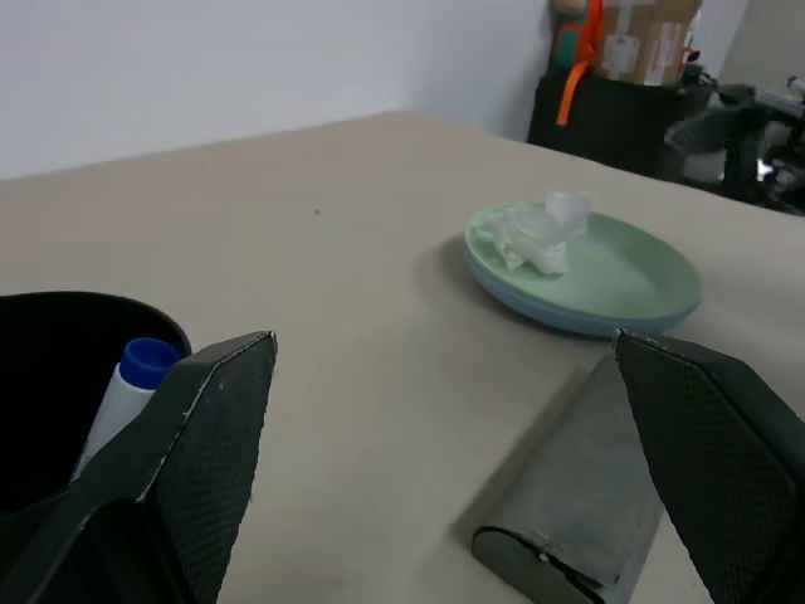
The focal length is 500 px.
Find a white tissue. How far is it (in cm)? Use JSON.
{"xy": [526, 233], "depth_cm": 40.4}
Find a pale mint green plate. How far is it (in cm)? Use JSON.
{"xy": [627, 276], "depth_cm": 41.0}
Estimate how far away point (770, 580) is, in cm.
6.1
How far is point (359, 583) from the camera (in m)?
0.19
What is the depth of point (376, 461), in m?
0.24
